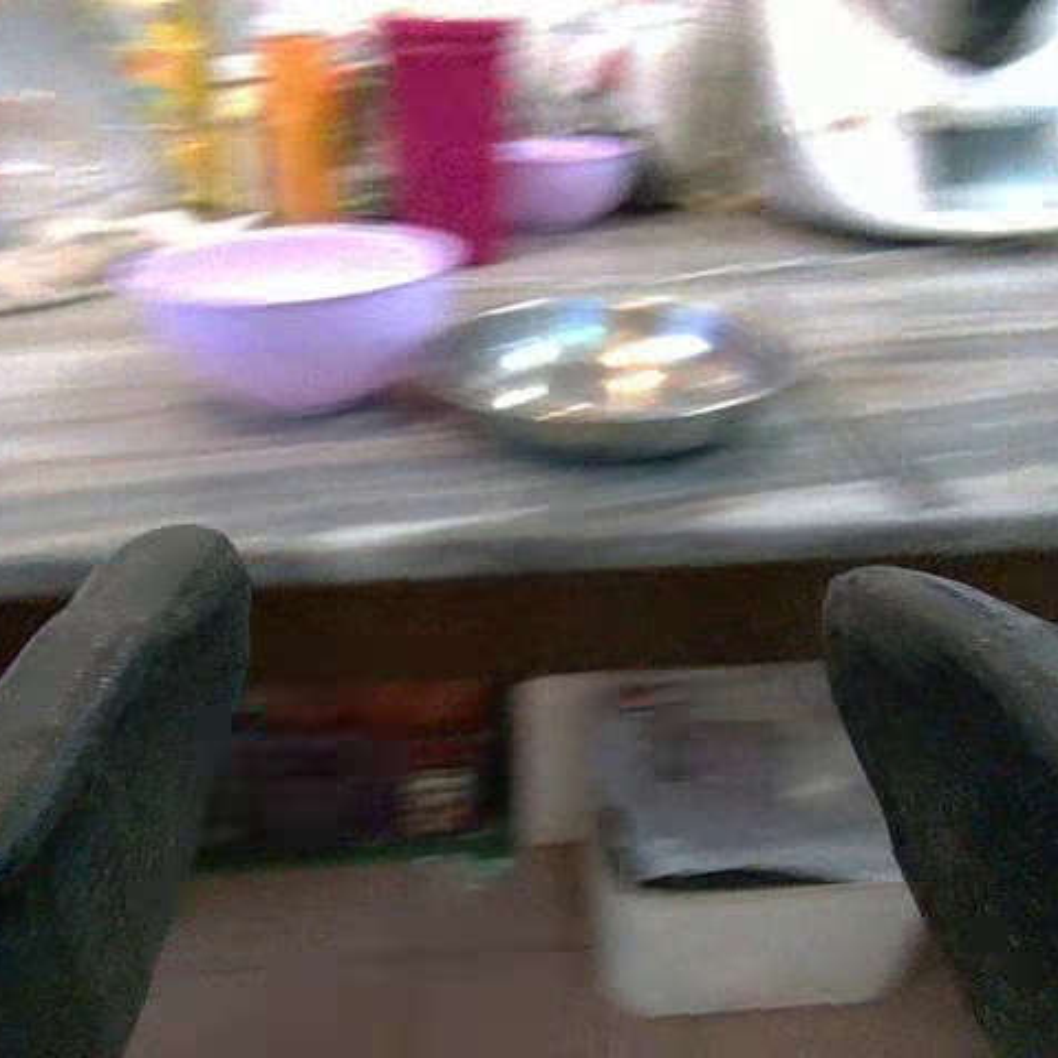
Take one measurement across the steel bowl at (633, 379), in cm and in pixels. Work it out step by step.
Physical size ≈ 15.2 cm
Endpoints: (430, 374), (785, 384)
Size in the image = √((785 - 430)² + (384 - 374)²) = 355 px
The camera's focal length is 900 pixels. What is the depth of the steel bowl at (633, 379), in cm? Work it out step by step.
Depth = focal length × physical size / size in the image = 900 × 15.2 / 355 = 38.5 cm
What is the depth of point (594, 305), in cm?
43.8
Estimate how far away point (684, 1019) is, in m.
0.888
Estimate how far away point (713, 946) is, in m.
0.863
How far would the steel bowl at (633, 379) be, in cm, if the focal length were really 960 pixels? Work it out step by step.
Depth = focal length × physical size / size in the image = 960 × 15.2 / 355 = 41.1 cm
